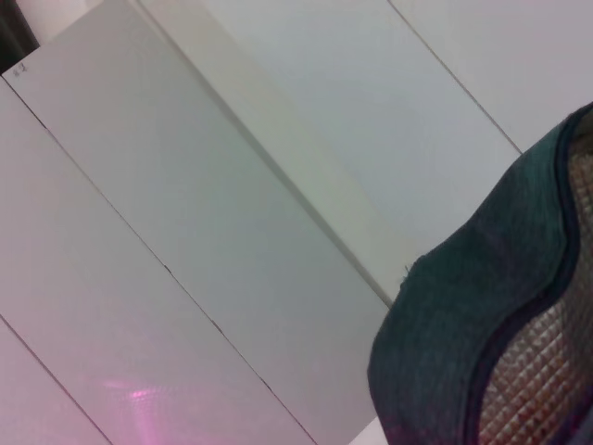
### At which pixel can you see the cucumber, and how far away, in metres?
There isn't a cucumber in this view.

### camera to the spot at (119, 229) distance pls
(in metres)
Close to 1.38 m.

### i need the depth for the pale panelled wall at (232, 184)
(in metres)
Roughly 1.38 m.

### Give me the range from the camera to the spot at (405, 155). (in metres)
0.79 m from the camera.

